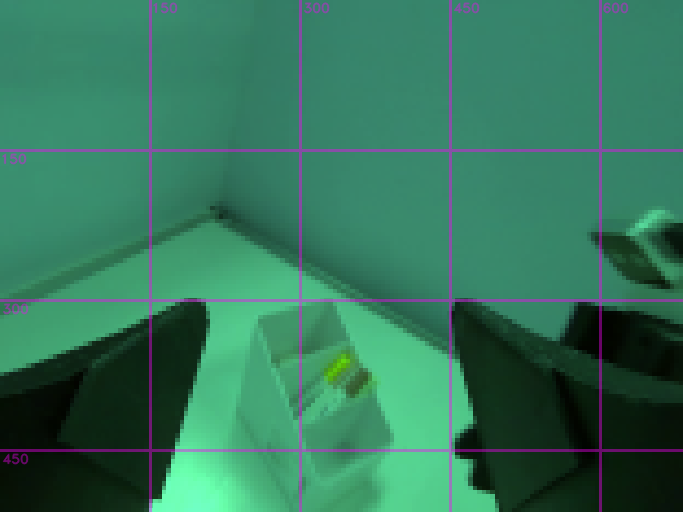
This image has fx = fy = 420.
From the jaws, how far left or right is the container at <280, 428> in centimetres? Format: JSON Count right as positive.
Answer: {"right_cm": -5.2}
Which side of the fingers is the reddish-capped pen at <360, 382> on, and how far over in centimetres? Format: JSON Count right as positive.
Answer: {"right_cm": 2.1}
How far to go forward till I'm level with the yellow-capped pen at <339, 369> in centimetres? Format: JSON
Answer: {"value_cm": 10.1}
